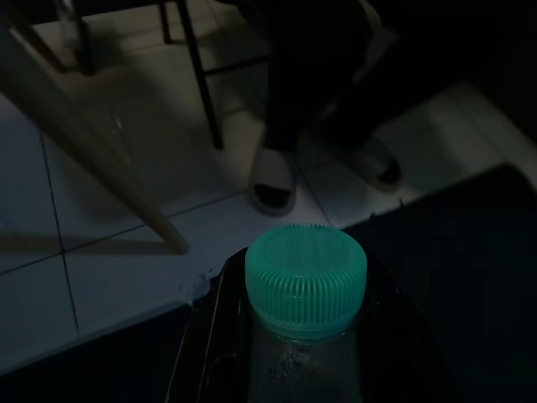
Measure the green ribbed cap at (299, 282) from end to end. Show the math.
True span ≈ 2.5 cm
Edges: (246, 282), (365, 282)
Span in the image = 365 − 246 = 119 px
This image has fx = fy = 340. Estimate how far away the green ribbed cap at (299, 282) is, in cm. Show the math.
Distance = focal length × true span / span in the image = 340 × 2.5 / 119 = 7.1 cm
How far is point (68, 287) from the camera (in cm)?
60.2
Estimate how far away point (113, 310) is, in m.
0.584
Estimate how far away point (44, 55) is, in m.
0.784
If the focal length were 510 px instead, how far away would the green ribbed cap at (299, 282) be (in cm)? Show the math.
Distance = focal length × true span / span in the image = 510 × 2.5 / 119 = 10.7 cm
